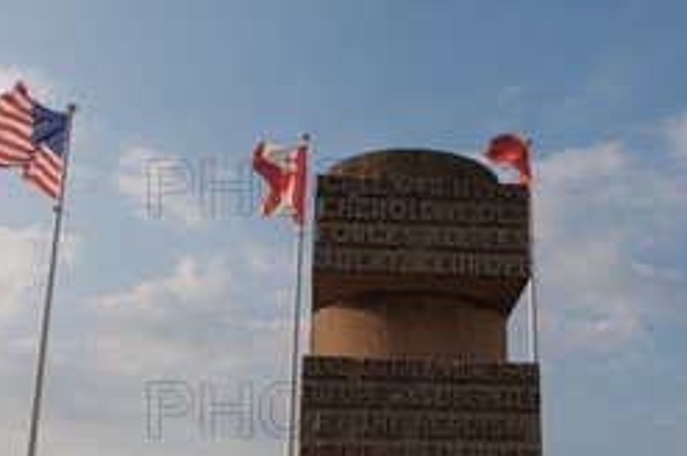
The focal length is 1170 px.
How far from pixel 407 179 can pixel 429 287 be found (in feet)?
3.96

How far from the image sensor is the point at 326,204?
41.7ft

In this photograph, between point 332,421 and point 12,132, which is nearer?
point 332,421

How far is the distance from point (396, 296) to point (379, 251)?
0.57 metres

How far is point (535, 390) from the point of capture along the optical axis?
467 inches

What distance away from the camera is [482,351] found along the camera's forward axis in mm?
12720

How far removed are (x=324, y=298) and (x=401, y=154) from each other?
183 centimetres

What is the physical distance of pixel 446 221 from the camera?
41.4ft

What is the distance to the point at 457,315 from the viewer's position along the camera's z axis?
12.7m

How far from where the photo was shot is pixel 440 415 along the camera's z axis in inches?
459

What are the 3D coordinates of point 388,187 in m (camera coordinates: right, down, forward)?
(0.49, -0.43, 12.74)

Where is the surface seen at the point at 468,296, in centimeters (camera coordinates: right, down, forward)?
(138, 75, 1281)

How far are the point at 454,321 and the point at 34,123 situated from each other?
1135 centimetres

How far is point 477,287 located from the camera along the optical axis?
12644mm

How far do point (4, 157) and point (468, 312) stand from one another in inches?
426

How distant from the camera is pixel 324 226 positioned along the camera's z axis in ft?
41.4

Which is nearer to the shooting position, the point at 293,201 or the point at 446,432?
the point at 446,432

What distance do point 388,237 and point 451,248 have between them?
0.69m

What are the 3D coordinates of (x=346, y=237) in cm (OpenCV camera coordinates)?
(4, 11, 1254)

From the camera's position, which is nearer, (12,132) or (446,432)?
(446,432)

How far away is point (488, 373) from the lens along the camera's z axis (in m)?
11.8
